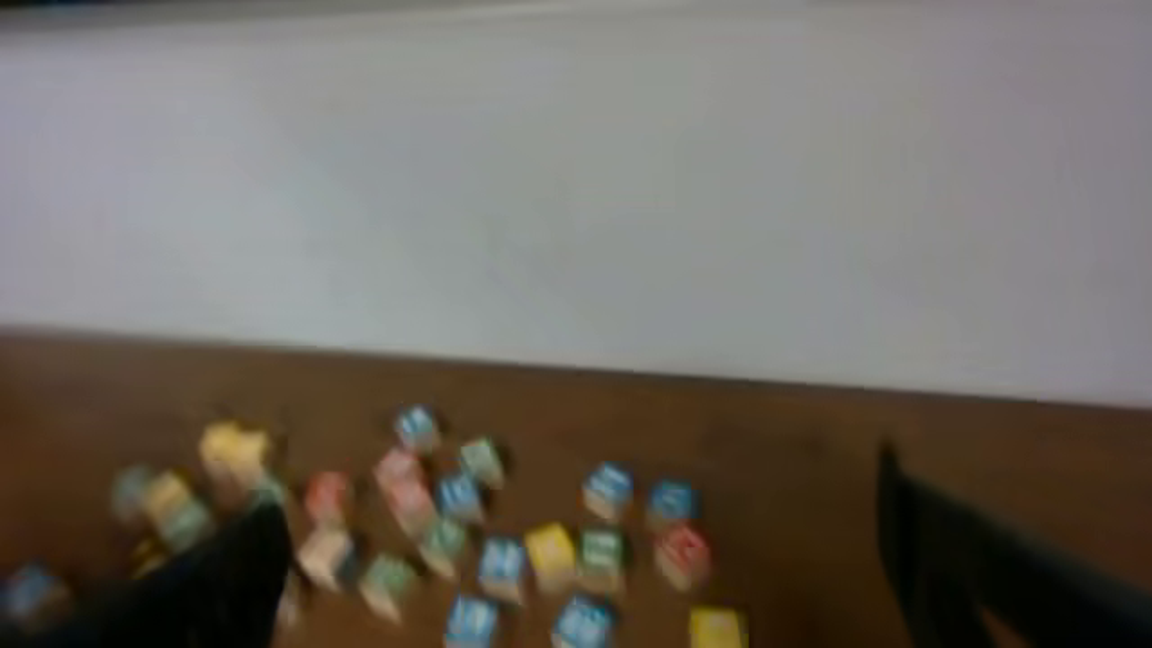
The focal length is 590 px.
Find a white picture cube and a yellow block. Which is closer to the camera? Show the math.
White picture cube: pixel (501, 558), depth ≈ 44.2 cm
Yellow block: pixel (722, 621), depth ≈ 39.0 cm
Compare the depths: 39.0 < 44.2
Closer to the camera: yellow block
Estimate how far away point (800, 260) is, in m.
0.53
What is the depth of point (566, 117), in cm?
49.3
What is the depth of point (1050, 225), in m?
0.47
